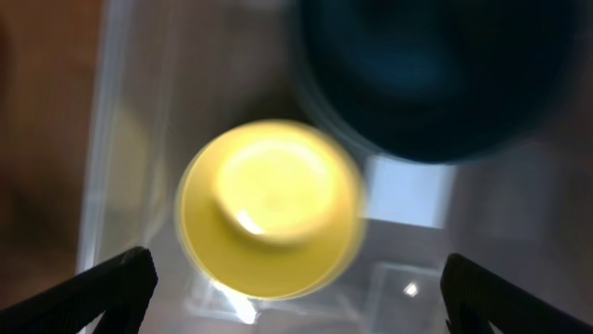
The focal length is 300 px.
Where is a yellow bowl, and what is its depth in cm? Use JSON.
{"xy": [269, 205], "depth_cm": 24.3}
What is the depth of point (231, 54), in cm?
25.2
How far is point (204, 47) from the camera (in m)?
0.25
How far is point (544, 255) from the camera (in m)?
0.29
